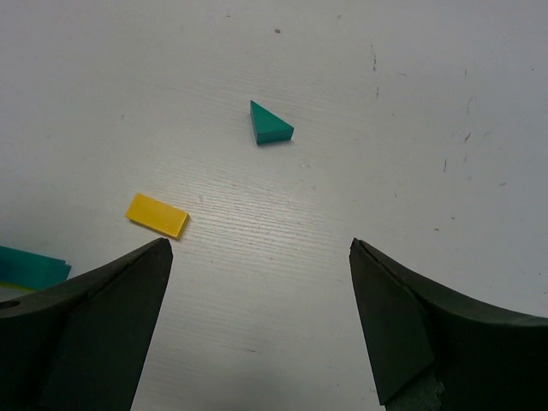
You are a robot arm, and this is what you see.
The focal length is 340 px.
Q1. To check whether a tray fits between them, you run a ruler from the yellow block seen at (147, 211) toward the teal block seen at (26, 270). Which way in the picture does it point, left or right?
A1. left

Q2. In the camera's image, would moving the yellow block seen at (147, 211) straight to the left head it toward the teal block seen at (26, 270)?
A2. yes

